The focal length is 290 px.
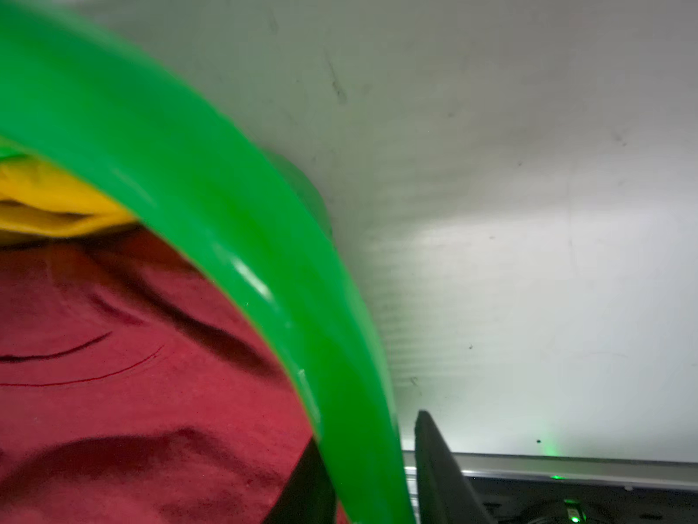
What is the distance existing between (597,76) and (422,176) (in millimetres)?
67

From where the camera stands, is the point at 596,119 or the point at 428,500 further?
the point at 596,119

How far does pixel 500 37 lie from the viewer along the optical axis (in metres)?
0.095

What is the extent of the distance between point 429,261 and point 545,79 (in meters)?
0.079

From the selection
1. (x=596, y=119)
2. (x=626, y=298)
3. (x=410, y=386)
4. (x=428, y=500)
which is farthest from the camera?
(x=410, y=386)

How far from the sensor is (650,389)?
152 millimetres

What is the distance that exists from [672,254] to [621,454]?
0.478 ft

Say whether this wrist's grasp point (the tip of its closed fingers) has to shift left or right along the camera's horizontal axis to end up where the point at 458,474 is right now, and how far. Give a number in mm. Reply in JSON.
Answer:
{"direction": "right", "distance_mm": 17}

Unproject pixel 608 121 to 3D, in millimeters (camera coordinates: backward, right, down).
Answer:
(-99, 95, -48)

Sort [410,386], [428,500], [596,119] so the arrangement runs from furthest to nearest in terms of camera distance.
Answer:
[410,386] → [596,119] → [428,500]

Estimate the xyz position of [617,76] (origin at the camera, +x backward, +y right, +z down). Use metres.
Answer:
(-0.093, 0.092, -0.059)

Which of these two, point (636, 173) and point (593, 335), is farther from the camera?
point (593, 335)

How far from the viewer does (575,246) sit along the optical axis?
0.122 meters

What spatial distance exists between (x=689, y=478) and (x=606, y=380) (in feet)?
0.379

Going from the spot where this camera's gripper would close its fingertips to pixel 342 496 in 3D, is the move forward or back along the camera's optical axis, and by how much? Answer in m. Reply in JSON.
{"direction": "back", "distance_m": 0.029}

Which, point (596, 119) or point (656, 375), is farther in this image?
point (656, 375)

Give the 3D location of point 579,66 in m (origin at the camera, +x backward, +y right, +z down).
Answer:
(-0.094, 0.079, -0.062)

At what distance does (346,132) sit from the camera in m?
0.119

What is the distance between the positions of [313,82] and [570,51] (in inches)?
3.55

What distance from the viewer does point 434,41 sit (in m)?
0.099

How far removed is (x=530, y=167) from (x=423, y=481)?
10.9 cm

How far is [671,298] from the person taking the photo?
0.125 meters

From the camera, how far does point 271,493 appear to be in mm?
176

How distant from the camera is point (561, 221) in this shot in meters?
0.119

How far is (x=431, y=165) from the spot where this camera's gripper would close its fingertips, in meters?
0.094

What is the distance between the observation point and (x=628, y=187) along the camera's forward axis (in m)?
0.107

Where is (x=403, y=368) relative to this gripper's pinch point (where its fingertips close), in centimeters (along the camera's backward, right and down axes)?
(-8.3, 2.5, 1.1)
